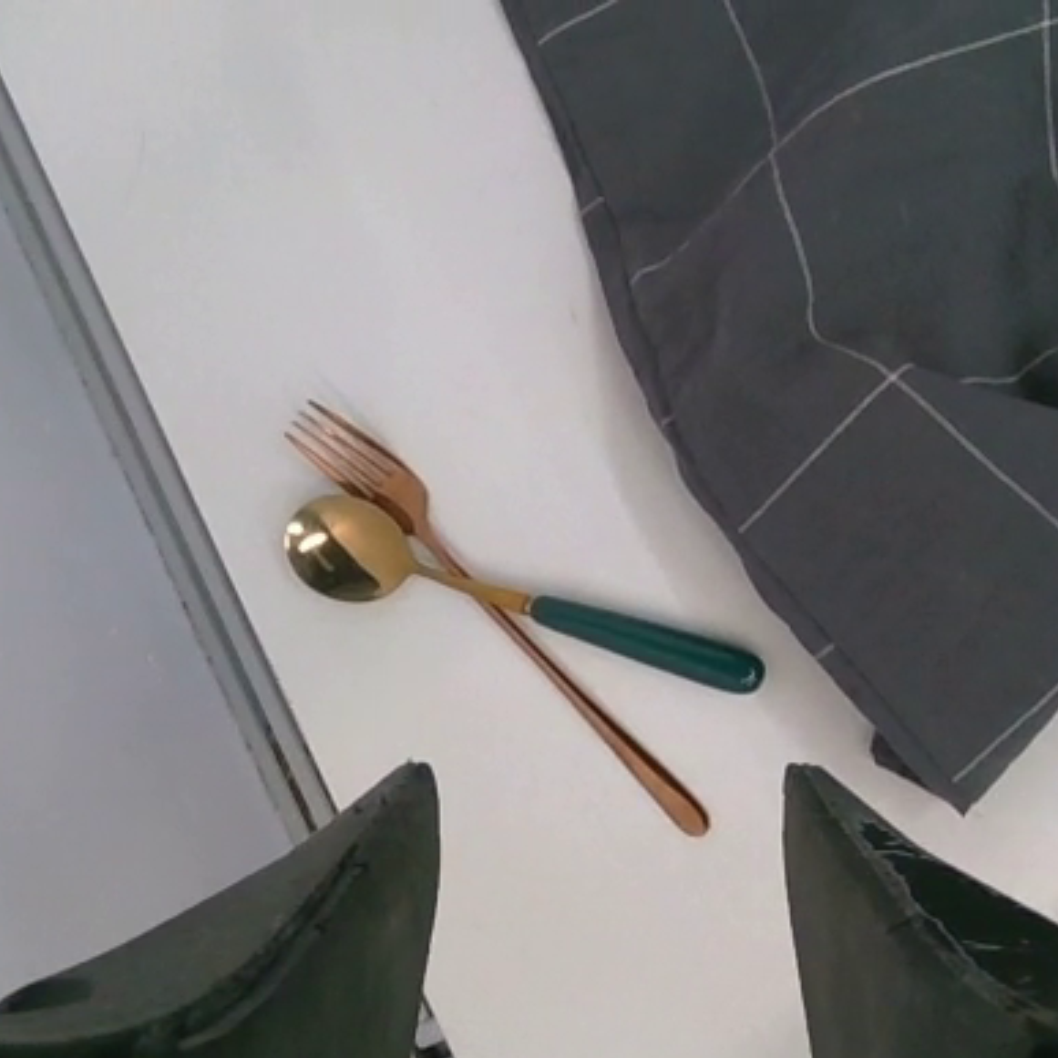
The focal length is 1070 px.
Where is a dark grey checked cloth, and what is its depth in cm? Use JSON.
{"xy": [1012, 302], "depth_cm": 31.8}
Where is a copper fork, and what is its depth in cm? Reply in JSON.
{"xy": [345, 452], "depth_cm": 40.8}
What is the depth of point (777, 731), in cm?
36.2
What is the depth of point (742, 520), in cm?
32.4
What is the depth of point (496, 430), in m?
0.388
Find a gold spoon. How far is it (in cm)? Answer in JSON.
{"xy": [351, 553], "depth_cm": 38.7}
